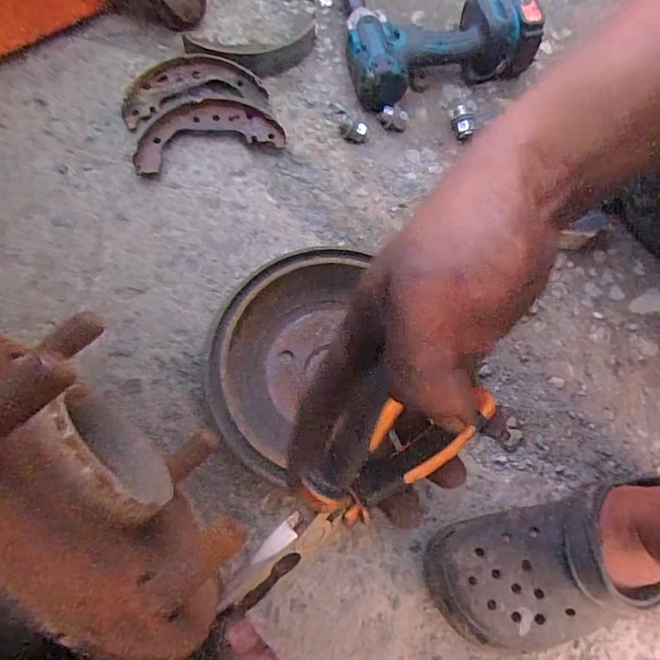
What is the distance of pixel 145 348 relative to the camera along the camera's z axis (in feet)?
1.602

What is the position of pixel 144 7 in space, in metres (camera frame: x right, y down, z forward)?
(-0.230, -0.399, 0.574)

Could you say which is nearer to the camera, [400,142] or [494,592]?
[494,592]

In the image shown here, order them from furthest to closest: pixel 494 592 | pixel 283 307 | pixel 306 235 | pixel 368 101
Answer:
pixel 368 101 → pixel 306 235 → pixel 283 307 → pixel 494 592

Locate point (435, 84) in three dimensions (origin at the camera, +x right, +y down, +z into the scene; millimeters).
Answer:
(136, -316, 598)

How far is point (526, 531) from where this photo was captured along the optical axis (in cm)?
39.9

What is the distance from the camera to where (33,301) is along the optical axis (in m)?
0.504

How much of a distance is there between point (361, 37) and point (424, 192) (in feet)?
0.654

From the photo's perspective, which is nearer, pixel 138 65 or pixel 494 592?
pixel 494 592

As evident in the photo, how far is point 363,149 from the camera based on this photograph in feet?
1.913

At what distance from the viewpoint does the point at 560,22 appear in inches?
25.86

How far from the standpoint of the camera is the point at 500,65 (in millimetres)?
588

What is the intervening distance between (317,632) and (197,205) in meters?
0.457

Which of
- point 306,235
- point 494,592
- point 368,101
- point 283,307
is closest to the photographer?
point 494,592

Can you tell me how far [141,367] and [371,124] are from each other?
401 mm

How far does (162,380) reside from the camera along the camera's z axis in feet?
1.582

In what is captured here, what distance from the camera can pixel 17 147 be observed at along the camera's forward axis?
1.791ft

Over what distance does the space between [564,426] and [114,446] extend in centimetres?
46.3

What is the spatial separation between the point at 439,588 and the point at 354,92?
57.0 centimetres

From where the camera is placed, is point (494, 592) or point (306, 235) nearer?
point (494, 592)

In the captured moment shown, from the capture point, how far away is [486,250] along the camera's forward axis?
138 mm

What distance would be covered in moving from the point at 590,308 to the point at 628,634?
0.319 metres

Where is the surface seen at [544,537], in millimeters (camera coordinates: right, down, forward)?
(182, 176, 393)
